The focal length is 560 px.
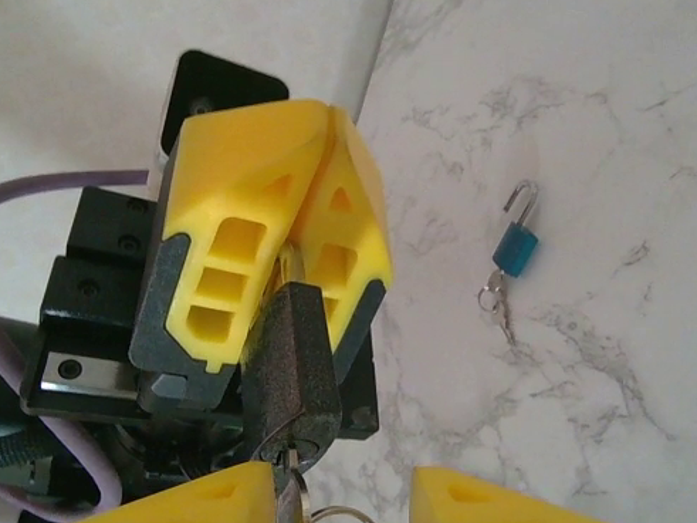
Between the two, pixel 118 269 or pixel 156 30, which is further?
pixel 156 30

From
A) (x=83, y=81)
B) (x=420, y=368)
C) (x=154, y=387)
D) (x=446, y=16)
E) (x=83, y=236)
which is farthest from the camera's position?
(x=83, y=81)

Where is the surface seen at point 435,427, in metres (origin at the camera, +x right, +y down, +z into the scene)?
(0.054, 0.104, 0.348)

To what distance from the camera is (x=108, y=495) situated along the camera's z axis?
0.191m

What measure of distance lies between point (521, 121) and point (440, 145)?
103mm

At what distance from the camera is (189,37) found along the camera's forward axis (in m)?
0.672

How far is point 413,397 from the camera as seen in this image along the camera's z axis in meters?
0.382

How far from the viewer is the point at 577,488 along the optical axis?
237mm

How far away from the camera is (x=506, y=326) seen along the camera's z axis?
31.1 centimetres

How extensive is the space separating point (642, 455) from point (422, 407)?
0.169 m

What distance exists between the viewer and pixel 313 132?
111mm

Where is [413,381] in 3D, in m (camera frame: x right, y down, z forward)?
(0.045, 0.084, 0.388)

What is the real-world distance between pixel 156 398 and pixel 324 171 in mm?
72

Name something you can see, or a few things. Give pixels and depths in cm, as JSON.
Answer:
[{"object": "dark padlock", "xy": [297, 357], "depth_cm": 9.6}, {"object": "small blue padlock", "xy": [516, 247], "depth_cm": 30.7}]

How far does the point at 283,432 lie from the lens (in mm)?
95

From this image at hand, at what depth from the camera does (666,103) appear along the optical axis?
252mm

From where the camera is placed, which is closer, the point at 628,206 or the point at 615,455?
the point at 615,455

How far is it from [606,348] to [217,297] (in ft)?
0.618
